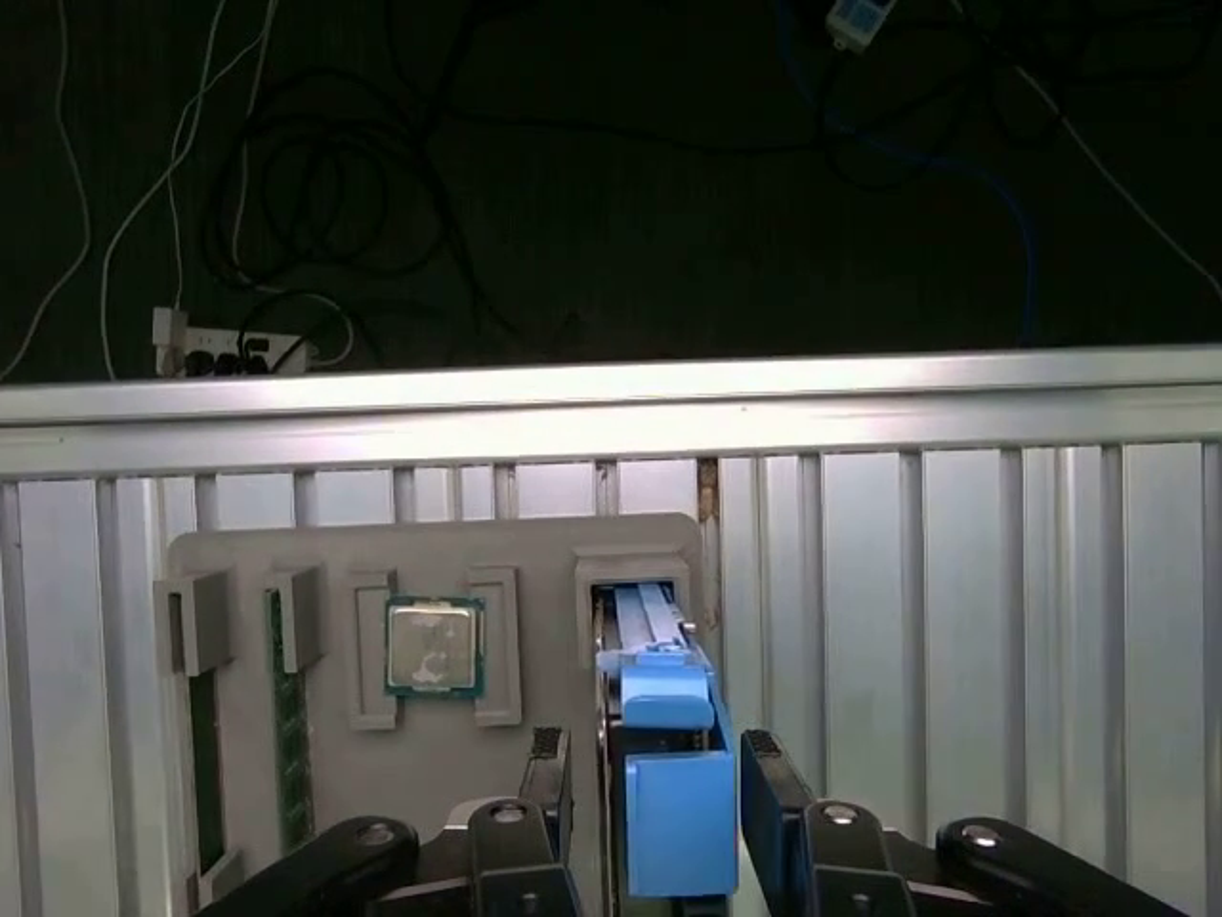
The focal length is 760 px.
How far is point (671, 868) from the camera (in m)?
0.139
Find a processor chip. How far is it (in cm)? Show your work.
Location: (430, 631)
Opposite edges: (433, 598), (433, 692)
Size in pixels = 692 - 598 = 94 px
Physical size ≈ 3.5 cm
Depth = focal length · physical size / size in pixels = 760 · 3.5 / 94 = 28.3 cm
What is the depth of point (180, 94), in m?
1.141
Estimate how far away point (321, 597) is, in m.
0.286
